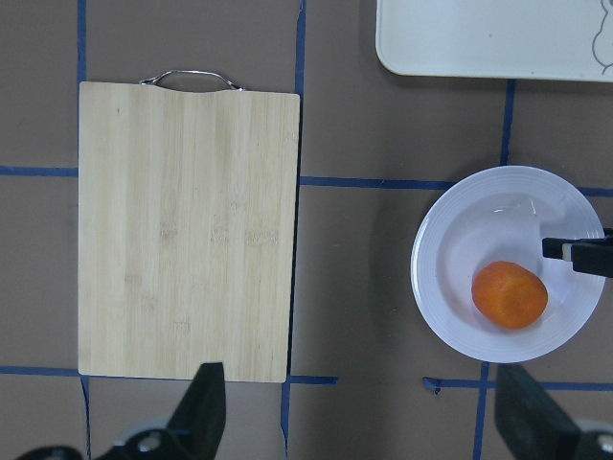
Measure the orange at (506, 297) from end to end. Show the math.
True size ≈ 6.5 cm
Edge pixels: (493, 321), (524, 268)
Apparent size = √((524 − 493)² + (321 − 268)²) = 61 px
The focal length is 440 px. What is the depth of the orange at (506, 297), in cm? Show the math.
Depth = focal length × true size / apparent size = 440 × 6.5 / 61 = 46.9 cm
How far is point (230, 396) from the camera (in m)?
0.53
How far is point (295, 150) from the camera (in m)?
0.50
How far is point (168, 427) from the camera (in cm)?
11.4
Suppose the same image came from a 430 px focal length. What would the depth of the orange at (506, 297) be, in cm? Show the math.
Depth = focal length × true size / apparent size = 430 × 6.5 / 61 = 45.8 cm
